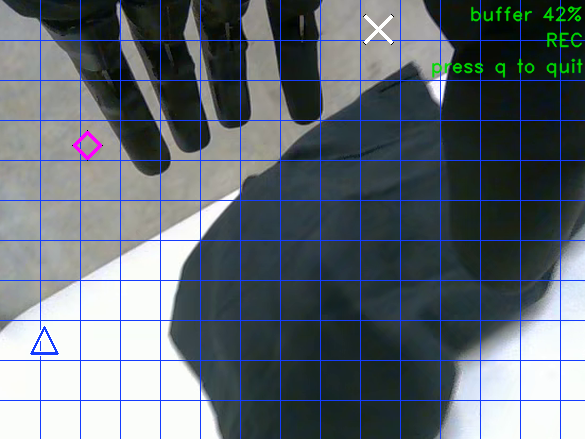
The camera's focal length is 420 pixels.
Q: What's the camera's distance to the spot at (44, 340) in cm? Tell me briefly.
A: The camera is 57.5 cm from the spot at (44, 340).
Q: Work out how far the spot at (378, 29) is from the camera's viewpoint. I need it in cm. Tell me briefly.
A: About 75.9 cm.
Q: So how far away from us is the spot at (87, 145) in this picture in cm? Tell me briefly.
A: Its depth is about 65.2 cm.
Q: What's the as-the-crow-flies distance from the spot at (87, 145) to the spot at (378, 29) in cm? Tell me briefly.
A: Estimated: 53.6 cm.
